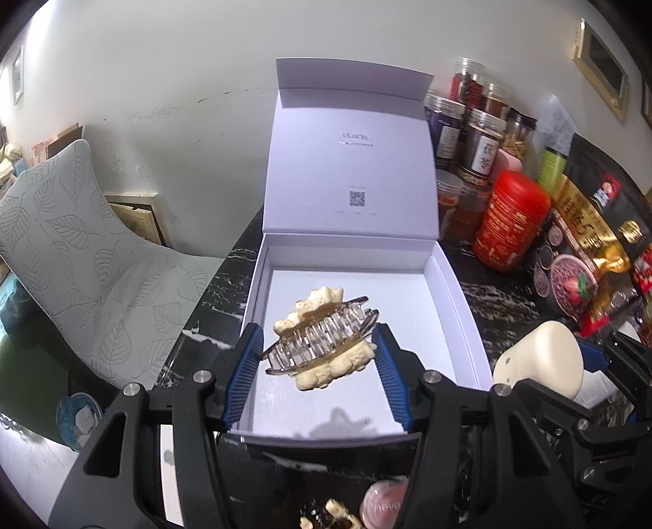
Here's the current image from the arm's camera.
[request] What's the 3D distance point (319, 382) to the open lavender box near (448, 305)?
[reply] I'd say 8.8 in.
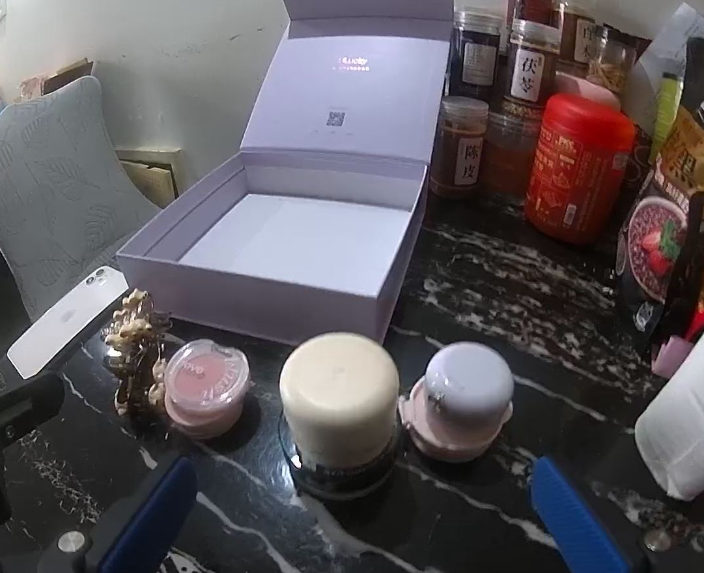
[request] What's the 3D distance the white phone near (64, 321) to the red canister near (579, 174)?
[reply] I'd say 20.6 in.
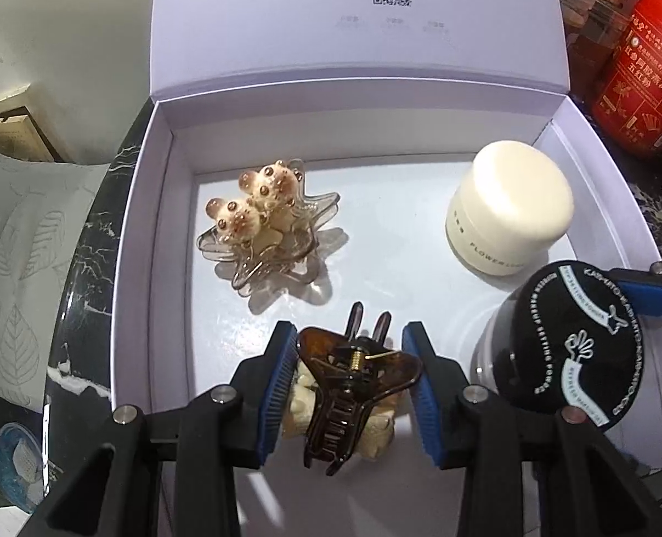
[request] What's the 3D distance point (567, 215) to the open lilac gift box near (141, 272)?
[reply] I'd say 6.8 in.
